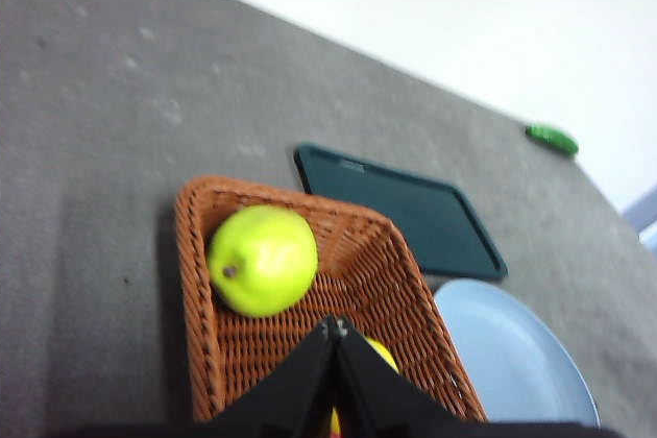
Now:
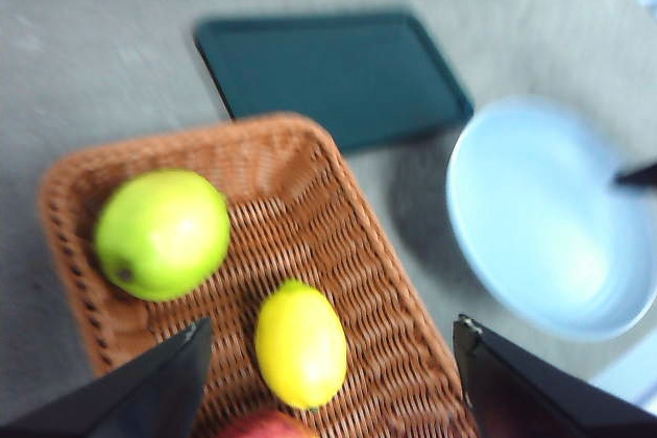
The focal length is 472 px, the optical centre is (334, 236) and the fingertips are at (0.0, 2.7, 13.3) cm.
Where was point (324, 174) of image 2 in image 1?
[392, 262]
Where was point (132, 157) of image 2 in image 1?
[251, 195]
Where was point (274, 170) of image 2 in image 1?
[348, 250]
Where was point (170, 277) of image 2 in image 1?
[266, 286]
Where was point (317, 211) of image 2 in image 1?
[379, 295]
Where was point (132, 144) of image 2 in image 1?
[253, 186]
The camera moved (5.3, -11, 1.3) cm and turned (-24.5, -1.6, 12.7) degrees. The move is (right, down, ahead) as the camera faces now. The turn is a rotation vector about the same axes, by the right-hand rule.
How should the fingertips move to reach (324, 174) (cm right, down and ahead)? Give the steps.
In image 1: (392, 262)
Lens distortion: small
With the camera's turn undone = (392, 262) rotated by (24.5, 1.6, -12.7) degrees = (391, 36)
Shift in y = 36 − 174 = -138 px
Pixels from centre = 36 − 236 = -200 px
Depth = (focal length × move down − pixels from centre × move ahead) / shift = (472 × (-11) − (-200) × 1.3) / (-138) = (-5192 − (-260)) / (-138) = -4932 / (-138) = 35.7 cm
Right of the camera = (x − centre x) × depth / focal length = (324 − 334) × 35.7 / 472 = -0.8 cm
Down from the camera = (y − centre y) × depth / focal length = (174 − 236) × 35.7 / 472 = -4.7 cm
From the fingertips = (right, down, depth) − fingertips = (-0.8, -4.7, 35.7) − (0.0, 2.7, 13.3) = (-0.8, -7.4, 22.4) cm
Is that point where the fingertips would close? no
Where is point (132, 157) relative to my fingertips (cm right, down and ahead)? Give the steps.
In image 1: (251, 195)
Lens distortion: small
With the camera's turn undone = (251, 195) rotated by (24.5, 1.6, -12.7) degrees = (222, -6)
Shift in y = -6 − 157 = -163 px
Pixels from centre = -6 − 236 = -242 px
Depth = (focal length × move down − pixels from centre × move ahead) / shift = (472 × (-11) − (-242) × 1.3) / (-163) = (-5192 − (-314.6)) / (-163) = -4877.4 / (-163) = 29.9 cm
Right of the camera ≈ -12.6 cm
Down from the camera ≈ -4.9 cm
From the fingertips = (right, down, depth) − fingertips = (-12.6, -4.9, 29.9) − (0.0, 2.7, 13.3) = (-12.6, -7.6, 16.6) cm
Is that point where the fingertips would close? no
